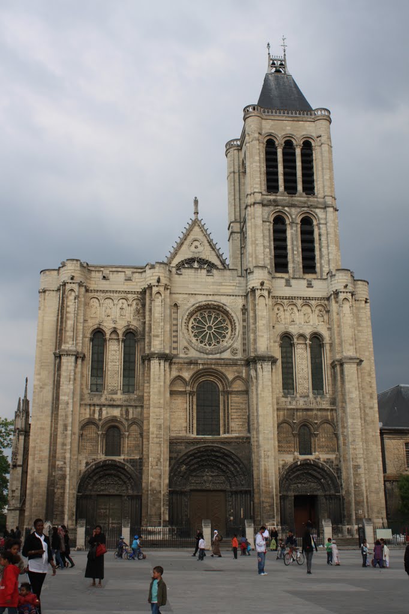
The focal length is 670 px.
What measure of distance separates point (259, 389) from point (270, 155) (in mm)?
17401

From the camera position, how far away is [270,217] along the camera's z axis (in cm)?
4328

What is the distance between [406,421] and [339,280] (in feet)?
45.3

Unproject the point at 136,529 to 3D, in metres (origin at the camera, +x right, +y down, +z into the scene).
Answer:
(-3.48, 11.39, 34.16)

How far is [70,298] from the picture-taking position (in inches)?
1448

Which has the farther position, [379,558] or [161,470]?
[161,470]

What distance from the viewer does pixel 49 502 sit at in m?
33.8

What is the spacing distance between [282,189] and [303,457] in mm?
17640

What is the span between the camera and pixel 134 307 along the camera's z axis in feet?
126

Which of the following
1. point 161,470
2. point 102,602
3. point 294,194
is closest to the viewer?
point 102,602

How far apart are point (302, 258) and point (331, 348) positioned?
6.98 meters

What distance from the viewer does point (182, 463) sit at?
118ft

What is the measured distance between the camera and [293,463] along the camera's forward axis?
36.7 metres

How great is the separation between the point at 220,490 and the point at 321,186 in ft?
68.5

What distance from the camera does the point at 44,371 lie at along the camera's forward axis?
1439 inches

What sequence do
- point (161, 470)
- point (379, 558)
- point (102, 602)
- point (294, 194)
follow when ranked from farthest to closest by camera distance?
point (294, 194)
point (161, 470)
point (379, 558)
point (102, 602)

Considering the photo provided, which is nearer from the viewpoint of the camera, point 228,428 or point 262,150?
point 228,428

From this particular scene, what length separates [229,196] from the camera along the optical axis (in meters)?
49.0

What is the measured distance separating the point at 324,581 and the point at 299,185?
1227 inches

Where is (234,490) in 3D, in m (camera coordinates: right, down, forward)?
(1.60, 9.90, 36.09)

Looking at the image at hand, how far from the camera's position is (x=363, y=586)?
16.5 meters

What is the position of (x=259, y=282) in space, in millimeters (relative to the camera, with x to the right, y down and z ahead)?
(3175, -1440, 38656)
